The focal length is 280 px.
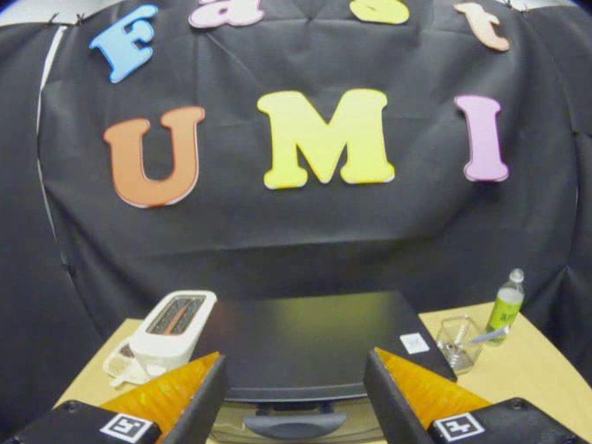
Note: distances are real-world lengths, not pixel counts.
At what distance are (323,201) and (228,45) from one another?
2.075 feet

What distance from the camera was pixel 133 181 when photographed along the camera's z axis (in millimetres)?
714

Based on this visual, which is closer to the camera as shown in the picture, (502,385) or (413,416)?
(413,416)

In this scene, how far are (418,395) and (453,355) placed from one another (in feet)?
1.583

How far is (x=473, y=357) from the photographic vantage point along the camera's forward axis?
405 mm

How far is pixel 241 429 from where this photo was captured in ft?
0.828

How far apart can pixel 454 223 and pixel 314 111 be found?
0.538 m

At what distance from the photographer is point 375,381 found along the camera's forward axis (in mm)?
111

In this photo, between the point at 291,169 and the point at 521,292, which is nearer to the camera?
the point at 521,292

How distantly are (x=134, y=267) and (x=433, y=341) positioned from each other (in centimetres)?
80.1

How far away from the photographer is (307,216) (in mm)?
739

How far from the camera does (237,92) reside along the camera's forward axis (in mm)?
699

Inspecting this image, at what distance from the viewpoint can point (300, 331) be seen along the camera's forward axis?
1.184 ft

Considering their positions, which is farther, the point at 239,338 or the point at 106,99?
the point at 106,99

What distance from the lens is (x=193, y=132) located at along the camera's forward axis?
2.318 ft

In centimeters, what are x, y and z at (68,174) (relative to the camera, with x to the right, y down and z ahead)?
(-74.7, -20.5, 68.3)

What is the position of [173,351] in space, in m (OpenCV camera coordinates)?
(-0.187, 0.220, 0.351)

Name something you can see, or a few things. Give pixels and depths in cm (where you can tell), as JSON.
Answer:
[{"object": "clear glass cup", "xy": [459, 343]}, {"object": "small green bottle", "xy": [505, 305], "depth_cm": 43.1}, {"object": "white slot toaster", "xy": [171, 331], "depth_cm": 40.5}, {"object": "black toaster oven", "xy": [308, 344], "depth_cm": 32.8}, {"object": "dark door handle", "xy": [295, 425], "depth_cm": 20.4}, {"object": "wooden table", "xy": [543, 384]}]
